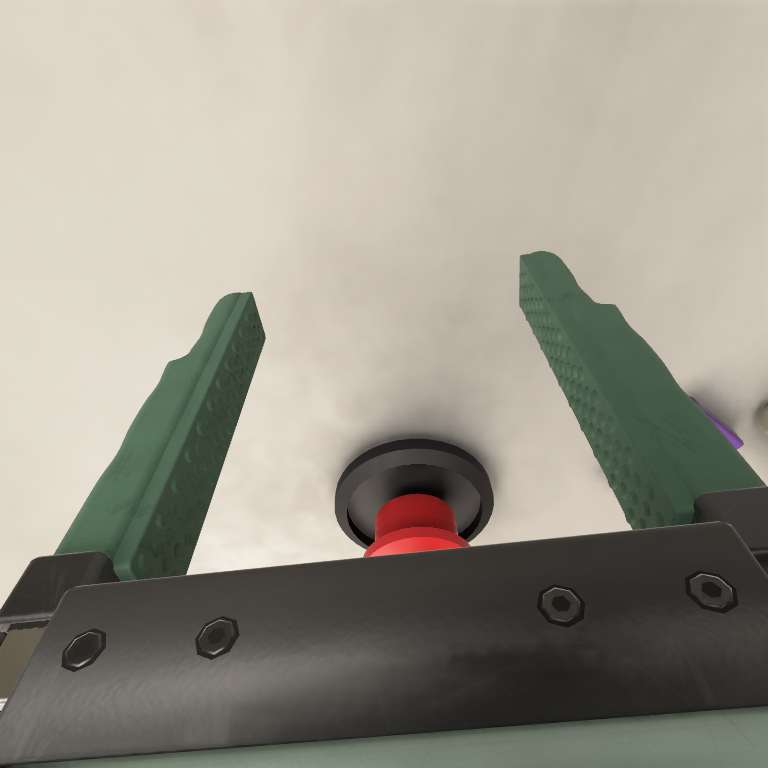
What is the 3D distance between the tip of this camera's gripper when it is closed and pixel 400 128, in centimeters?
7.9

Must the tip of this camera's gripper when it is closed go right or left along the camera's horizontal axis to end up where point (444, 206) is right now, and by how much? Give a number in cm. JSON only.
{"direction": "right", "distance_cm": 2.4}

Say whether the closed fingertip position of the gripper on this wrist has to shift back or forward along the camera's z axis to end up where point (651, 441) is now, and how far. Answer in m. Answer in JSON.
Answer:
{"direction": "back", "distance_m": 0.078}

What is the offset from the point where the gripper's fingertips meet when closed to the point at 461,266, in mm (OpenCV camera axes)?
(33, -25, 68)

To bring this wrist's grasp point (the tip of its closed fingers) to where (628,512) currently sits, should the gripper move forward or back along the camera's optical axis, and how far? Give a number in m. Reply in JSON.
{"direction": "back", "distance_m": 0.073}

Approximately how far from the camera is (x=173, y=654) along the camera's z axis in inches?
2.25

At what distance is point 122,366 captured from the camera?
0.855ft

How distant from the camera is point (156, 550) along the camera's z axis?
0.292 feet

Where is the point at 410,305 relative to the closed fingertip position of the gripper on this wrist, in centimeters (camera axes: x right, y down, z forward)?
(1.1, -0.9, 7.8)

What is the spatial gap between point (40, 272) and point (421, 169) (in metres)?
0.170

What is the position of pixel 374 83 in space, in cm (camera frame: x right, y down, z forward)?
(-0.3, -10.9, 19.4)

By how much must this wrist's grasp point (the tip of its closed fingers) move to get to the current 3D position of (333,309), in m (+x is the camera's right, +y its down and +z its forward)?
(-0.024, -0.007, 0.079)

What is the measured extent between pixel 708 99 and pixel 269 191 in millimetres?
170

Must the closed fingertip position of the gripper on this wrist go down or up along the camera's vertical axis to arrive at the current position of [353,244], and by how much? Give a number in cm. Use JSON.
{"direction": "up", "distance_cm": 3.3}

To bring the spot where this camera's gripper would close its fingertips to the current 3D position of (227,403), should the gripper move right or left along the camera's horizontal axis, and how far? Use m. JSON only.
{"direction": "left", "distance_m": 0.040}

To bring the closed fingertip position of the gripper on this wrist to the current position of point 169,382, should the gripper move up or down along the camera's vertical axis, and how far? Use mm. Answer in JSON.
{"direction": "down", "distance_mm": 26}

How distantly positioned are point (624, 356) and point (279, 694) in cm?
8.8

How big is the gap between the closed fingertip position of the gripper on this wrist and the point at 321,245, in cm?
7.5

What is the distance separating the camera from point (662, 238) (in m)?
0.228

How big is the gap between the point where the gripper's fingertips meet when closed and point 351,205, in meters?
0.071
